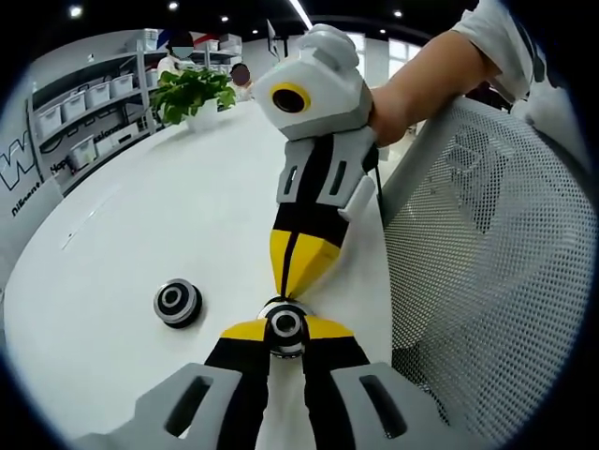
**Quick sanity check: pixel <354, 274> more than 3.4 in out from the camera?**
Yep.

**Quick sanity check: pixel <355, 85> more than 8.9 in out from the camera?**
Nope.

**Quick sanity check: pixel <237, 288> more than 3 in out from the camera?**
Yep.

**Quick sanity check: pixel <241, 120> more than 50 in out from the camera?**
Nope.

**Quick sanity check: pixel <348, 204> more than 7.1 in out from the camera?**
Nope.

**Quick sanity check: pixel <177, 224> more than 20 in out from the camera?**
Nope.

